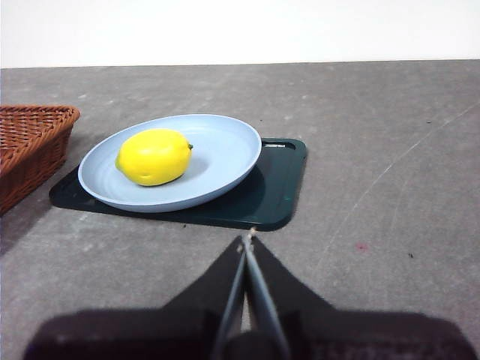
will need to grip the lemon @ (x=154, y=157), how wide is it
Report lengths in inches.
Best guess: 2.9 inches.
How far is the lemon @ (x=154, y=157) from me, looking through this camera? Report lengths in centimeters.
Its depth is about 33.7 centimeters.
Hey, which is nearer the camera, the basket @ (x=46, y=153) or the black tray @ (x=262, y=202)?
The black tray is the nearer one.
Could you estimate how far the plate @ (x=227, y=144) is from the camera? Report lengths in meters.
Roughly 0.416 meters from the viewpoint.
